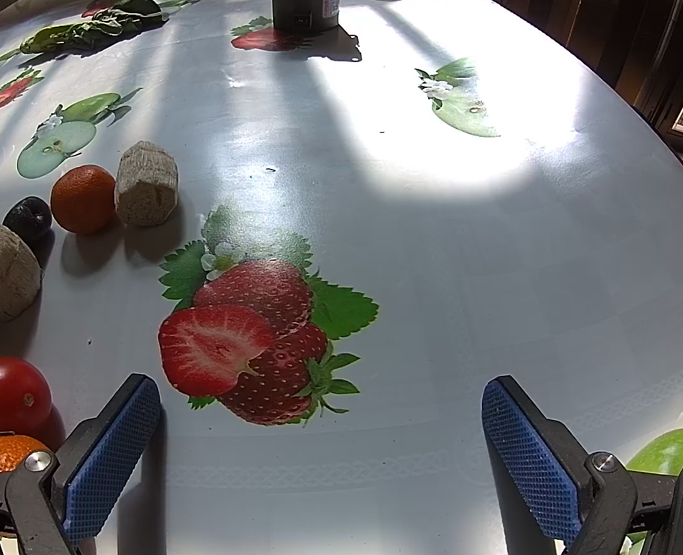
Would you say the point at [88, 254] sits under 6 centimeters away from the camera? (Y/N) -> N.
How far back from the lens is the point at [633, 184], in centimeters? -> 13.6 centimeters.
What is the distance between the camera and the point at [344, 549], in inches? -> 3.4 inches.
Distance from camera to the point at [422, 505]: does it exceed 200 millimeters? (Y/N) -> N.
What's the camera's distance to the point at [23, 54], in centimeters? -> 30.5 centimeters.
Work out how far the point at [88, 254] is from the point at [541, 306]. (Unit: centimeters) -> 18.0 centimeters.
